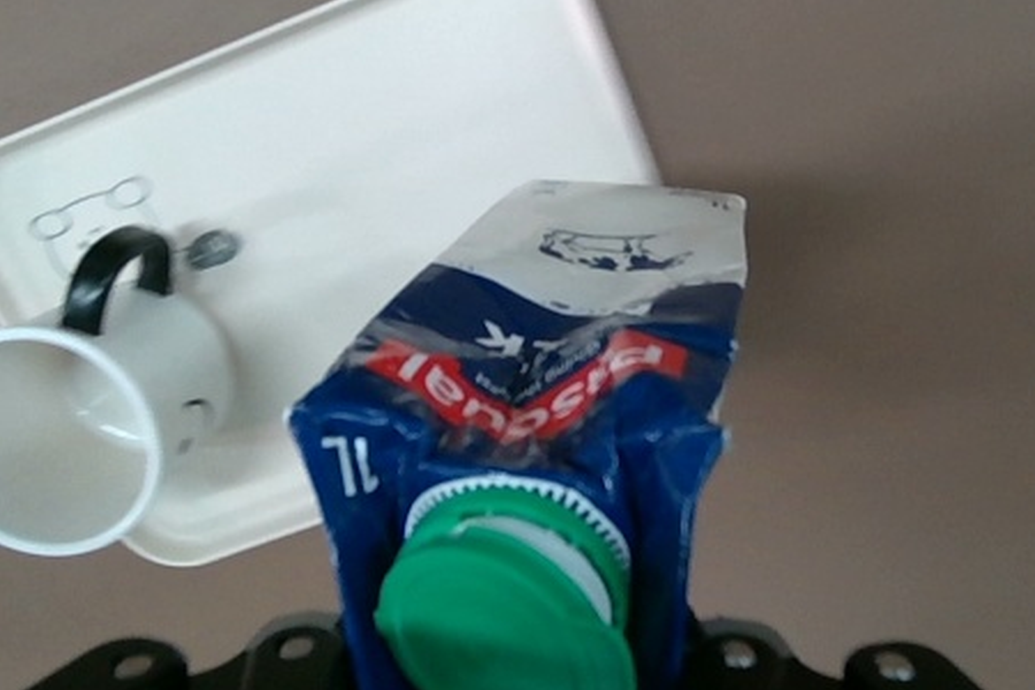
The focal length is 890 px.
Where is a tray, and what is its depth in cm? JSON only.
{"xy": [359, 116], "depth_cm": 39.7}
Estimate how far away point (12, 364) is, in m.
0.369
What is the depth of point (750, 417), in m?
0.429
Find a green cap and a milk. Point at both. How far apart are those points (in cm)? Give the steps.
Green cap: pixel (507, 610), depth: about 10.8 cm
Milk: pixel (543, 417), depth: about 12.0 cm
Offset in the image plane: about 2.2 cm
Depth offset = 12.0 - 10.8 = 1.2 cm
Distance = sqrt(offset in the image plane^2 + depth offset^2) = sqrt(2.2^2 + 1.2^2) = 2.5 cm
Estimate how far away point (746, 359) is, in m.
0.422
